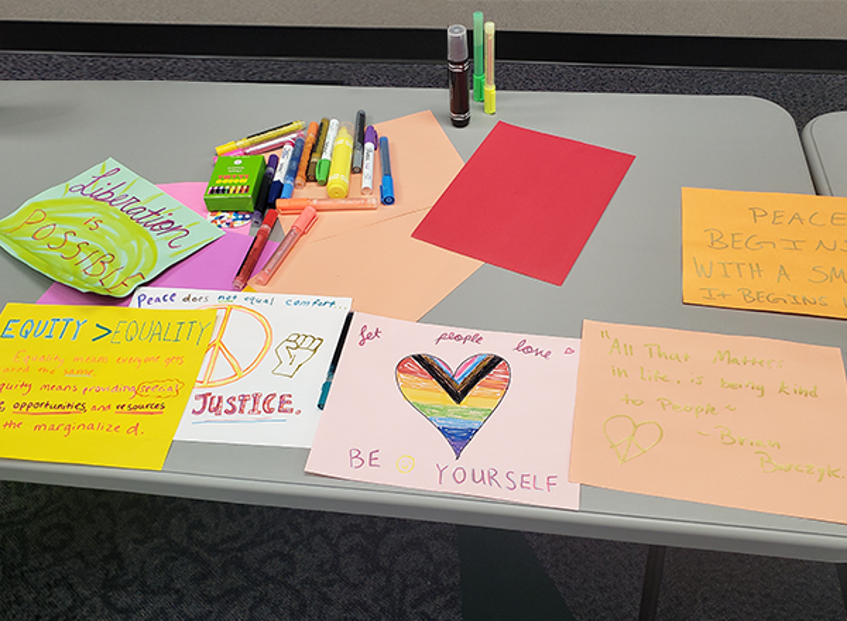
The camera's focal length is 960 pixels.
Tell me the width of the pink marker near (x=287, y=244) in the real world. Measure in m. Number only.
0.015
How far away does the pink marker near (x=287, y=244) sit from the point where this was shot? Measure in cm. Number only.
134.1
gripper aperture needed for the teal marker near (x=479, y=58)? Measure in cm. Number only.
1.6
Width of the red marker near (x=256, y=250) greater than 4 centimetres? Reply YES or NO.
NO
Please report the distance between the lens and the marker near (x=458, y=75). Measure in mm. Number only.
1431
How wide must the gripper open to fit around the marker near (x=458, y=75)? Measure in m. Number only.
0.032
